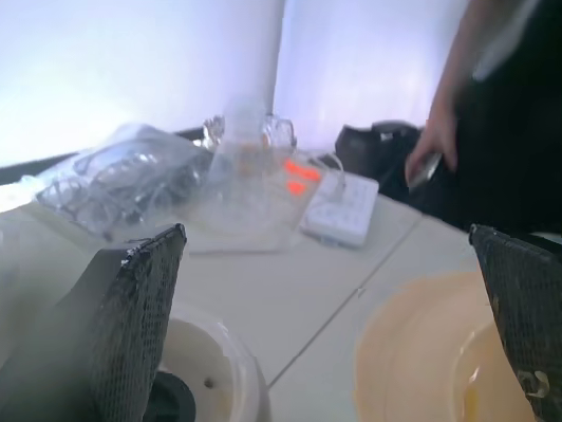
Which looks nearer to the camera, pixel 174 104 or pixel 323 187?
pixel 323 187

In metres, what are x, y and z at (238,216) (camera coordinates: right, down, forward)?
(-0.055, 0.007, 0.538)

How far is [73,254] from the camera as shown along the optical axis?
0.43 meters

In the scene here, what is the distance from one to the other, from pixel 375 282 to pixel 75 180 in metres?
0.37

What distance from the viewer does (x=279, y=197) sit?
0.60 metres

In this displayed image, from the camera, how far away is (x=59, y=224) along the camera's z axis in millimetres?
459

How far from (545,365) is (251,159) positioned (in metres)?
0.46

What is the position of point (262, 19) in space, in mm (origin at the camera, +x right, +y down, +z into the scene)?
(-41, -418, 900)

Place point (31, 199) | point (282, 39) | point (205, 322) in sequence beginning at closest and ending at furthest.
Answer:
point (205, 322) < point (31, 199) < point (282, 39)

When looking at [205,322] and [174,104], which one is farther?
[174,104]

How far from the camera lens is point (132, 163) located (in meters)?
0.52

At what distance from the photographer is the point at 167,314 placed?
9.0 centimetres

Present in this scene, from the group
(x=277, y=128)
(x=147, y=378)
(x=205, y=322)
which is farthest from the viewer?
(x=277, y=128)

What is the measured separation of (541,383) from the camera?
0.246ft

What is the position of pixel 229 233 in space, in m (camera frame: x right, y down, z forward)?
(-0.063, 0.027, 0.508)

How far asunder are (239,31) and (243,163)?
472mm

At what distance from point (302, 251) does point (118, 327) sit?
1.456 feet

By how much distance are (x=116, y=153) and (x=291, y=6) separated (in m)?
0.61

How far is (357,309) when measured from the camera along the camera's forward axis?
0.44 metres

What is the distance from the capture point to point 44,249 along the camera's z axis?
430mm

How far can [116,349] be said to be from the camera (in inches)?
2.59

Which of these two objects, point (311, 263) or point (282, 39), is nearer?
point (311, 263)

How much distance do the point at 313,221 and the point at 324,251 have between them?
0.132 ft
